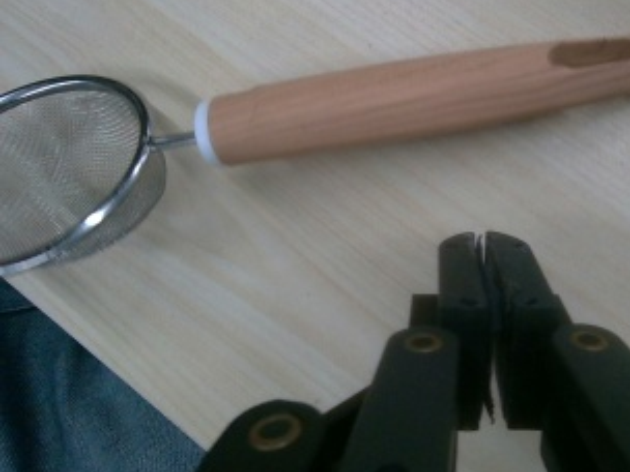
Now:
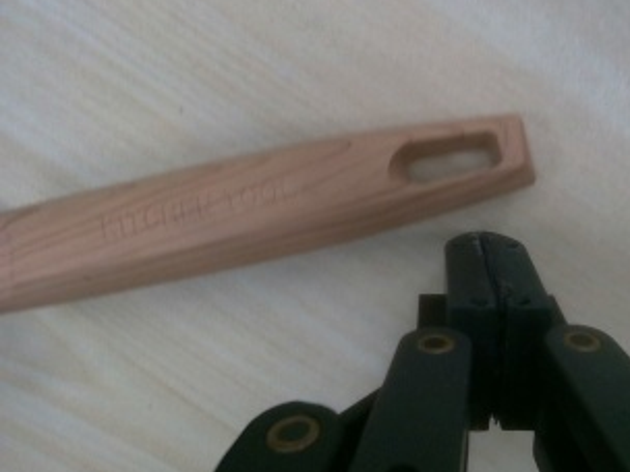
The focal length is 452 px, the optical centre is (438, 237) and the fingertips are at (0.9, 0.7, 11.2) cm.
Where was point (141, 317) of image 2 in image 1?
[312, 214]
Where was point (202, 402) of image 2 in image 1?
[354, 291]
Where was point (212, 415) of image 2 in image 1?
[361, 303]
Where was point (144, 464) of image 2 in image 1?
[295, 349]
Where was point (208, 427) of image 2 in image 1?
[356, 315]
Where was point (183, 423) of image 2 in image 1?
[335, 310]
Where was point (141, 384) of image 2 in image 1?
[305, 272]
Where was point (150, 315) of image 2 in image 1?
[319, 212]
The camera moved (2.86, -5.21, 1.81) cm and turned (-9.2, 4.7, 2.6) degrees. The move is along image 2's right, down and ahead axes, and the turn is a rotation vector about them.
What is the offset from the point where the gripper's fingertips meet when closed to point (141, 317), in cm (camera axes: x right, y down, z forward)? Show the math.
In image 1: (312, 214)
Lens distortion: small
Corrected for the turn = (312, 214) rotated by (9.2, -4.7, -2.6) degrees = (265, 145)
Shift in y = 145 - 317 = -172 px
Pixels from centre = 145 - 237 = -92 px
Depth = (focal length · move down - pixels from centre · move ahead) / shift = (452 · (-5.21) - (-92) · 1.81) / (-172) = (-2354.92 - (-166.52)) / (-172) = -2188.4 / (-172) = 12.7 cm
Right of the camera = (x - centre x) · depth / focal length = (141 - 438) · 12.7 / 452 = -8.3 cm
Down from the camera = (y - centre y) · depth / focal length = (317 - 237) · 12.7 / 452 = 2.2 cm
Offset = (right, down, depth) - fingertips = (-8.3, 2.2, 12.7) - (0.9, 0.7, 11.2) = (-9.2, 1.5, 1.5) cm
If I closed now, would that point be between the fingertips? no
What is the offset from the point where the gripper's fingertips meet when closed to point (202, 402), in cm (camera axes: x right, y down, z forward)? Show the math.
In image 1: (354, 291)
Lens distortion: small
Corrected for the turn = (354, 291) rotated by (9.2, -4.7, -2.6) degrees = (317, 223)
Shift in y = 223 - 402 = -179 px
Pixels from centre = 223 - 237 = -14 px
Depth = (focal length · move down - pixels from centre · move ahead) / shift = (452 · (-5.21) - (-14) · 1.81) / (-179) = (-2354.92 - (-25.34)) / (-179) = -2329.58 / (-179) = 13.0 cm
Right of the camera = (x - centre x) · depth / focal length = (202 - 438) · 13.0 / 452 = -6.8 cm
Down from the camera = (y - centre y) · depth / focal length = (402 - 237) · 13.0 / 452 = 4.7 cm
Offset = (right, down, depth) - fingertips = (-6.8, 4.7, 13.0) - (0.9, 0.7, 11.2) = (-7.7, 4.0, 1.8) cm
If I closed now, would that point be between the fingertips? no
